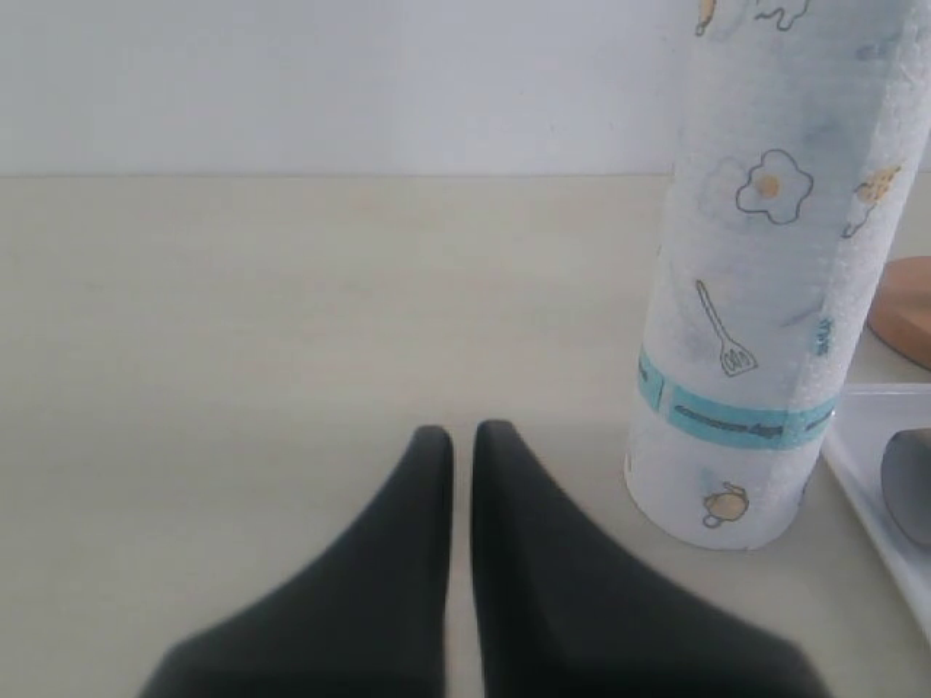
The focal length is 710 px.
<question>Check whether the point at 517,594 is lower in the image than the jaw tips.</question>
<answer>Yes</answer>
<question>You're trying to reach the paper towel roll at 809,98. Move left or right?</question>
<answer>Right</answer>
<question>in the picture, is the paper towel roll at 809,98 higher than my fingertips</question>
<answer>Yes</answer>
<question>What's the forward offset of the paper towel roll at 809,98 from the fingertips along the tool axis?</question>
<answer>Approx. 12.7 cm</answer>
